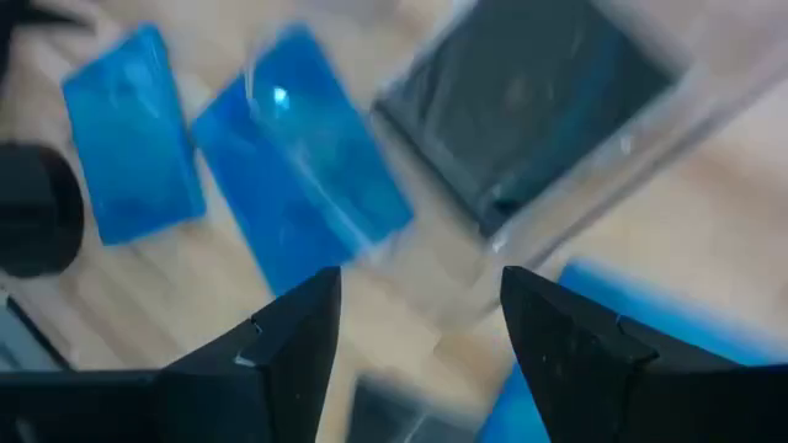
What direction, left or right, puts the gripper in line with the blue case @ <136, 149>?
left
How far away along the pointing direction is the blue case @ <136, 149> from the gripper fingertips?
10.7 inches
